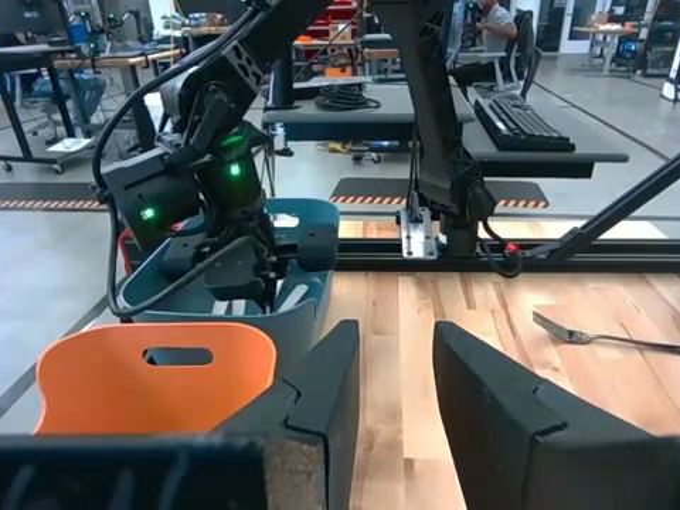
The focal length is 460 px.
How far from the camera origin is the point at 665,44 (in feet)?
17.18

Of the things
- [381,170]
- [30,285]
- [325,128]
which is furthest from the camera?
[381,170]

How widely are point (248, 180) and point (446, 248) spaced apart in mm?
353

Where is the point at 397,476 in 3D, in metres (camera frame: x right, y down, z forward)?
(0.048, 0.186, 0.380)

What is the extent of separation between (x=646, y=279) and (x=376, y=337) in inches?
15.89

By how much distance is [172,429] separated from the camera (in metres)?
0.42

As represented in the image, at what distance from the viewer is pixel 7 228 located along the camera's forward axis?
2.97 meters

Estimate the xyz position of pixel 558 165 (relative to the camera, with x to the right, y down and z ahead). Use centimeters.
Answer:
(46.8, -19.2, 96.1)

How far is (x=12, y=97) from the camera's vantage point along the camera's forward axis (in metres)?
3.74

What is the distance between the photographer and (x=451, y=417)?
0.294ft

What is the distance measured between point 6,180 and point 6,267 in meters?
1.64

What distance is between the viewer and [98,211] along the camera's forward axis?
3172 mm

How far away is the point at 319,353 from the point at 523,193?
3.32 metres

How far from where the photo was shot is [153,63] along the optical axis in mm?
4479

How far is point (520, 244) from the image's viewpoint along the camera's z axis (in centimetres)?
68.9

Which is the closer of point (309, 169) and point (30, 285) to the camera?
point (30, 285)

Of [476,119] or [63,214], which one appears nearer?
[476,119]

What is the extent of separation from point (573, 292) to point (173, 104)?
0.54 meters

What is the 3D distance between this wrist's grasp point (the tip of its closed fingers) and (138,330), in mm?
330

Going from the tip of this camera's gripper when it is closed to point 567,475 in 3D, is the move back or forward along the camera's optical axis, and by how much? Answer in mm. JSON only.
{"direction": "back", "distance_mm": 58}

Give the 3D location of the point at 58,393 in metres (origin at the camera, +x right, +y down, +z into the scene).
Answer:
(-0.220, 0.108, 0.362)

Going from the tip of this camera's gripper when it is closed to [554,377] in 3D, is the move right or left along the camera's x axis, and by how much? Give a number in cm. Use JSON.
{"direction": "right", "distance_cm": 21.2}

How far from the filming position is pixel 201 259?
44.9 centimetres

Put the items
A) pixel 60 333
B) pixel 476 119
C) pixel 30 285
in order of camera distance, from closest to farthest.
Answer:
pixel 476 119 < pixel 60 333 < pixel 30 285

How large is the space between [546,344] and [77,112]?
16.211 ft

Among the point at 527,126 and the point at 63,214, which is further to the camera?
the point at 63,214

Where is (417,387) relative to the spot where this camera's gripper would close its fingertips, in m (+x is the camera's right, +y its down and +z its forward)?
(0.066, 0.117, 0.361)
